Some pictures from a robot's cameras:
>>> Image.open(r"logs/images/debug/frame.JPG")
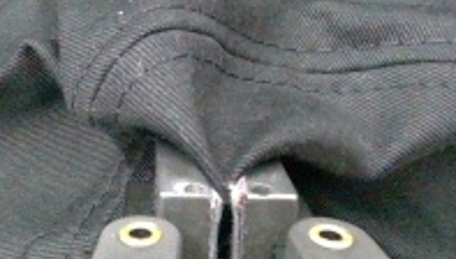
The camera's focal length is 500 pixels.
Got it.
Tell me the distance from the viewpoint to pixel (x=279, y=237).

8.2 centimeters

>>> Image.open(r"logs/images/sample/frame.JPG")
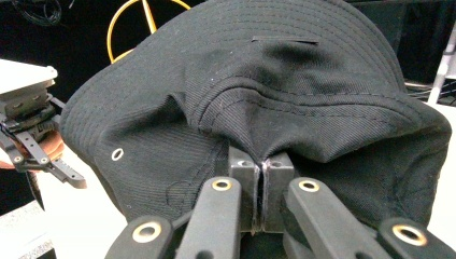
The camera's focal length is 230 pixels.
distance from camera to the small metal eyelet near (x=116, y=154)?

10.8 centimeters

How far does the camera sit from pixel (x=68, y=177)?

25.4 centimeters

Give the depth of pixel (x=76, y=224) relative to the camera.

33.6 centimeters

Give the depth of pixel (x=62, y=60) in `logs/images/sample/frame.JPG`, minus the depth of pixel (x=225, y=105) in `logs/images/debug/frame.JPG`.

95.5 centimeters

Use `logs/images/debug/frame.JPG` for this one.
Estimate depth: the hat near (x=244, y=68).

9.2 centimeters

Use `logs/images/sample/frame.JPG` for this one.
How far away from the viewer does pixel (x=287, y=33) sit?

11.9 centimeters

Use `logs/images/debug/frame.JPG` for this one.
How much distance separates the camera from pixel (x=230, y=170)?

8.4 centimeters

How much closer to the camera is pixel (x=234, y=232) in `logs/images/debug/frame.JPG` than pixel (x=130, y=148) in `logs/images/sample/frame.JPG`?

2.6 centimeters

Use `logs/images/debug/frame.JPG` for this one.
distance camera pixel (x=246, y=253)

8.2 centimeters

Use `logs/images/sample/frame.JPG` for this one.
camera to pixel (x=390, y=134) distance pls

8.1 centimeters

